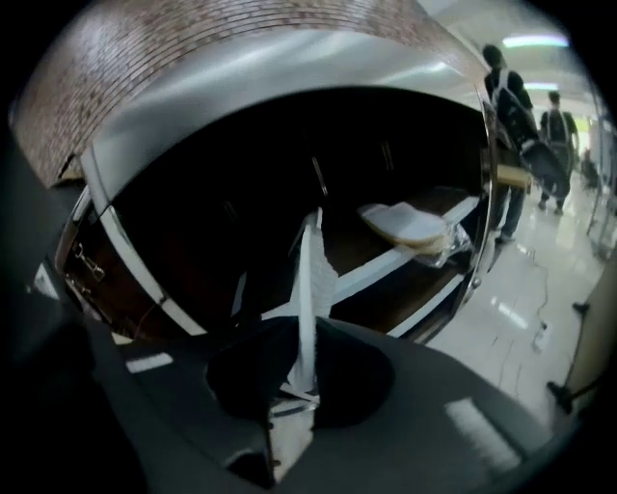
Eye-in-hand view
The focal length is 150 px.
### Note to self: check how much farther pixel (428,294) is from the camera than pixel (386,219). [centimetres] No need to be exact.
13cm

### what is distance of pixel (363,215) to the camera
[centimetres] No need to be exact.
36cm

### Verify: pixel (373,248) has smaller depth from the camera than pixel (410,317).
yep

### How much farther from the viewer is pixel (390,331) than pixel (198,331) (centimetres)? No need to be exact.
23cm

